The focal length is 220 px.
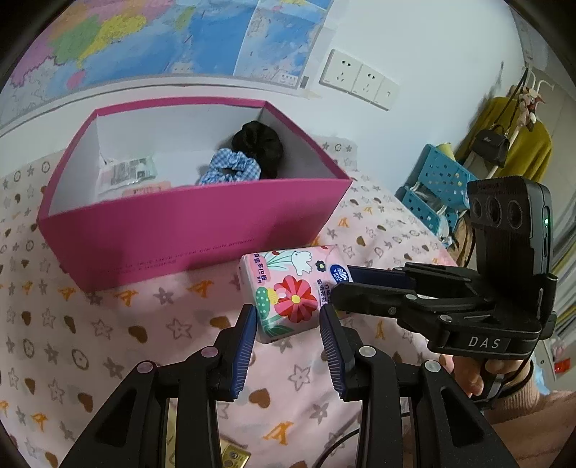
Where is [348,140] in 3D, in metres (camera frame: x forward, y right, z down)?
(0.505, 0.153, -0.289)

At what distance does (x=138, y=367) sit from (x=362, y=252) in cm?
30.1

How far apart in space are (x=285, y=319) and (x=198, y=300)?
11.4 centimetres

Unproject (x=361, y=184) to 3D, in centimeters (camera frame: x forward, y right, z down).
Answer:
(46.8, 16.3, -15.5)

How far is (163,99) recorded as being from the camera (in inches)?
9.07

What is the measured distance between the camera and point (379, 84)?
0.39 m

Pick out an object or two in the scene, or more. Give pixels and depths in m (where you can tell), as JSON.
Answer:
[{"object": "blue stool", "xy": [436, 187], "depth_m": 0.703}, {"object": "gold packet", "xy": [234, 457]}, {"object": "blue checked scrunchie", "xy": [230, 169], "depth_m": 0.288}, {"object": "flat pack", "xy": [126, 173], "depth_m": 0.245}, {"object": "pink floral tissue pack", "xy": [292, 288], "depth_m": 0.129}, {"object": "black scrunchie", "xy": [259, 148], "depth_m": 0.297}]

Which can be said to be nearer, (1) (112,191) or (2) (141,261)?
(2) (141,261)

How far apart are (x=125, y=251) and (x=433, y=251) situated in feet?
1.60

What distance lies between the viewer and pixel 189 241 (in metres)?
0.18

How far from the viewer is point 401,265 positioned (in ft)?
1.06

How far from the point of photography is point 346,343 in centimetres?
8.5

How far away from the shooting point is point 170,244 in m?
0.17

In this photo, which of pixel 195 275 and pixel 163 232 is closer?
pixel 163 232

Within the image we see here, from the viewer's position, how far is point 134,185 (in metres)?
0.25

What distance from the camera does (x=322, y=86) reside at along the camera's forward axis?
360mm

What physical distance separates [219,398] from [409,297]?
0.11 meters

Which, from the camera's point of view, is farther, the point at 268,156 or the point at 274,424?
the point at 268,156
